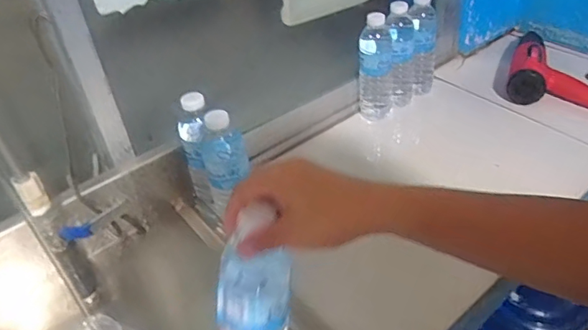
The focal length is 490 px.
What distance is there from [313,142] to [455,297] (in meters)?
0.42

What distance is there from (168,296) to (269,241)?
0.43 metres

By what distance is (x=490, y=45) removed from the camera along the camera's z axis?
3.641ft

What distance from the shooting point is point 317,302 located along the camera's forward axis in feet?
1.99

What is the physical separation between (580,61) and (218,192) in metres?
0.85

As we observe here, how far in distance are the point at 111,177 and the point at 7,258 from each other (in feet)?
0.49

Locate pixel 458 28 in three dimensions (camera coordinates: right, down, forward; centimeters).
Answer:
(37.6, -31.0, 108.5)

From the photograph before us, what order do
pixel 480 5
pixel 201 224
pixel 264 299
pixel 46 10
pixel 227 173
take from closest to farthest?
pixel 264 299, pixel 46 10, pixel 227 173, pixel 201 224, pixel 480 5

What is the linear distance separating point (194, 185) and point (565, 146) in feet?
2.13

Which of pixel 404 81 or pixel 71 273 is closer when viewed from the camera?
pixel 71 273

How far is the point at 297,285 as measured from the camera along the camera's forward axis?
61.2 centimetres

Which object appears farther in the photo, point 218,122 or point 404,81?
point 404,81

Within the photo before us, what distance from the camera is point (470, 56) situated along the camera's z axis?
1.10 metres

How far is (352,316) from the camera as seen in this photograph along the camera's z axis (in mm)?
607

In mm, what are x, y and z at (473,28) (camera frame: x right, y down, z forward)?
(402, -305, 1065)

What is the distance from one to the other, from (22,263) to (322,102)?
1.772 ft

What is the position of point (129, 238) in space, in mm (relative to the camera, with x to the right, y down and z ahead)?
(-231, 102, 723)

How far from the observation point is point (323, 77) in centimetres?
92.0

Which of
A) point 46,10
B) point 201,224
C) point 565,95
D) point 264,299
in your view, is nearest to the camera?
point 264,299

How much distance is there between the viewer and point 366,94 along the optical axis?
0.95 meters

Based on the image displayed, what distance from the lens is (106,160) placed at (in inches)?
28.23

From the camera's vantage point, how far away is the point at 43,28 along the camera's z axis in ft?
1.96

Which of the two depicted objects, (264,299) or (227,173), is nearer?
(264,299)
